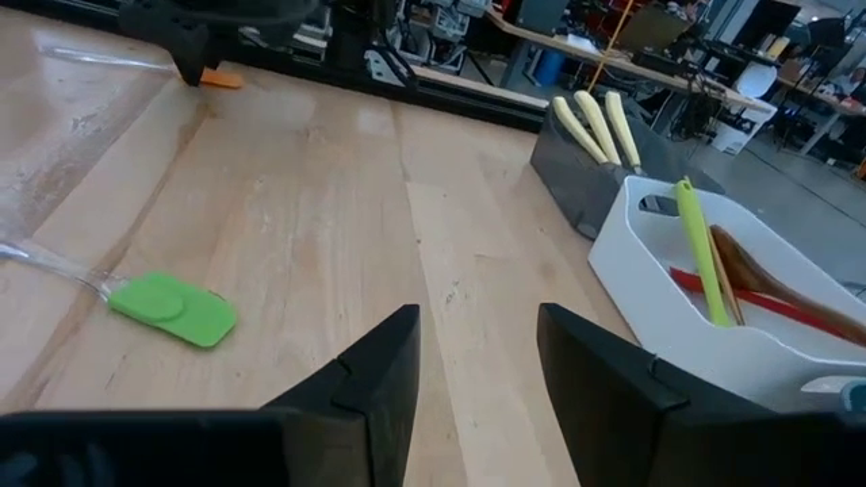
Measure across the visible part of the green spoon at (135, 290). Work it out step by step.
True size: about 12.8 cm
Opposite edges: (20, 242), (230, 330)
Size in pixels = sqrt((230 - 20)^2 + (330 - 242)^2) = 228 px
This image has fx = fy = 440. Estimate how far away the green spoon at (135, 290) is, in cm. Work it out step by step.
Distance = focal length * true size / size in pixels = 440 * 12.8 / 228 = 24.7 cm
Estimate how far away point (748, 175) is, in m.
3.795
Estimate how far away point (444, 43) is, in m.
2.041
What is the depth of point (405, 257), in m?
0.331
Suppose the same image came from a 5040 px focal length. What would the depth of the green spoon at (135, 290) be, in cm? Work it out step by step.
Distance = focal length * true size / size in pixels = 5040 * 12.8 / 228 = 282.9 cm
